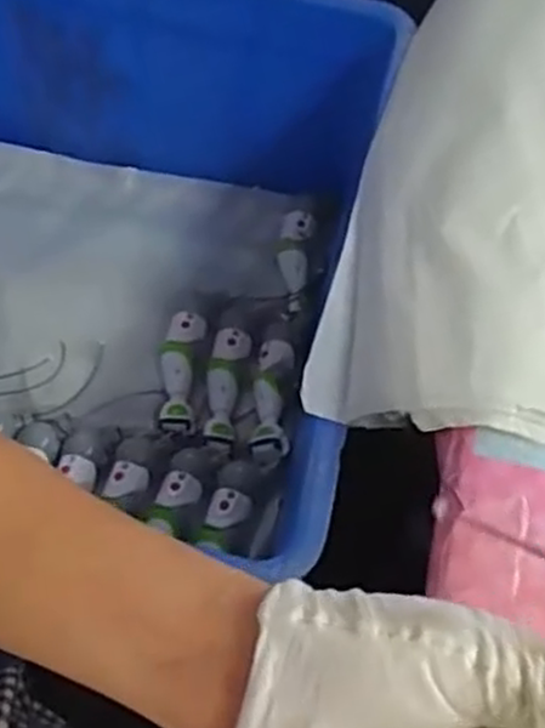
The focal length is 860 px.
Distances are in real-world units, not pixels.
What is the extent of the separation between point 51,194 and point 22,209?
0.033 metres

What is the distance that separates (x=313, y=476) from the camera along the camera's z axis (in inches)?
18.58

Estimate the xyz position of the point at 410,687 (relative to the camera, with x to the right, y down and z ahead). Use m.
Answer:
(0.037, 0.088, 0.238)

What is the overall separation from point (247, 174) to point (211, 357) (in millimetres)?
211

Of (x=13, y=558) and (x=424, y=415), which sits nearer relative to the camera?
(x=13, y=558)

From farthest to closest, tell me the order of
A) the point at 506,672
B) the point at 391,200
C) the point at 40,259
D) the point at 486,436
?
the point at 40,259 → the point at 391,200 → the point at 486,436 → the point at 506,672

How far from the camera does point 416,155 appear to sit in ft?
1.850

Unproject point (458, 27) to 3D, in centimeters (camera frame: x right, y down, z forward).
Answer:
(13.4, -24.5, 63.4)

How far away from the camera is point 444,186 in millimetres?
539

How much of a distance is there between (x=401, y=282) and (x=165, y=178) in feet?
1.357

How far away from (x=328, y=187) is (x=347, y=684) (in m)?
0.629

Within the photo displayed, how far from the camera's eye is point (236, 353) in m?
0.738

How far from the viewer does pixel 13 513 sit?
0.313 meters

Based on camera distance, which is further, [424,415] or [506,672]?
[424,415]

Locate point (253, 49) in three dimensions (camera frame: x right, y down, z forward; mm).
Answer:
(-16, -259, 708)

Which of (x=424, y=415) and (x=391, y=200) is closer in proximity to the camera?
(x=424, y=415)

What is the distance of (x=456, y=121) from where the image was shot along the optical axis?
0.566m

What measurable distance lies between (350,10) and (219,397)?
0.323m

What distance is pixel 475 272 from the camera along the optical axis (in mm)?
494

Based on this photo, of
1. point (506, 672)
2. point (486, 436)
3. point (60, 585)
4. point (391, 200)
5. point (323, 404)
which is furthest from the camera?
point (391, 200)

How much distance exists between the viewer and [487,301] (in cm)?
47.8

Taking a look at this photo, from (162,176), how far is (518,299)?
1.572ft

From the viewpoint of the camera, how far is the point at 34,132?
0.837 metres
